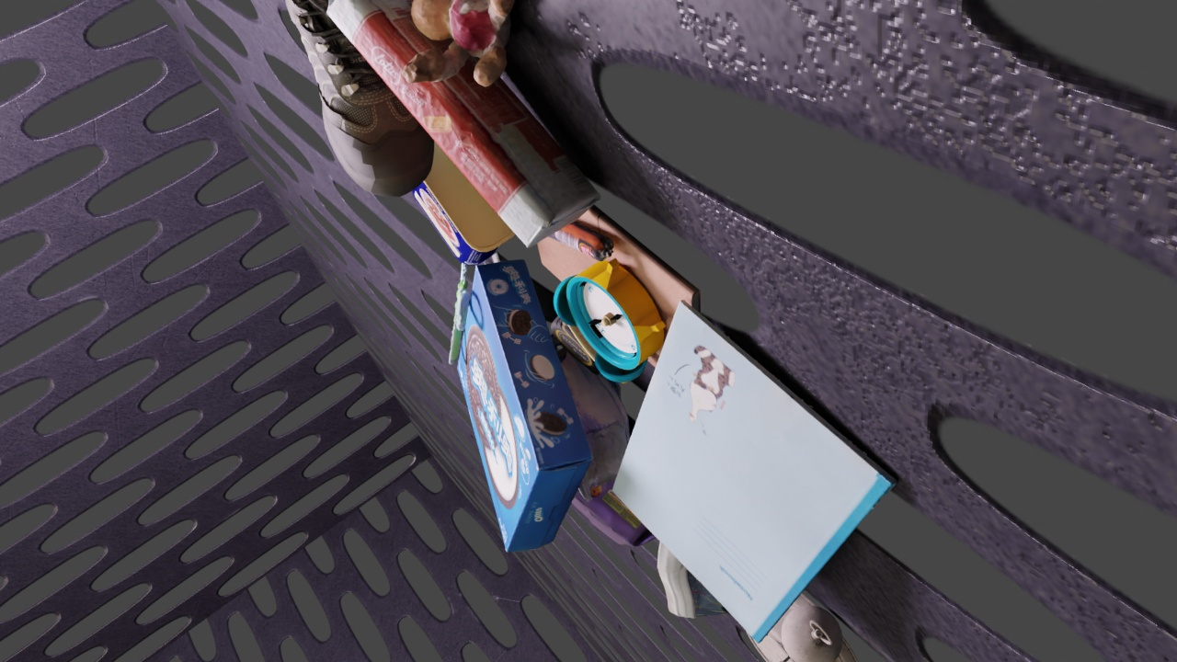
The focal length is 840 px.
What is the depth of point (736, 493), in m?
0.63
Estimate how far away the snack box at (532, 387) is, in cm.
86.5
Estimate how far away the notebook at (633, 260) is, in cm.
68.0
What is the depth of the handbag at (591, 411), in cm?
89.0
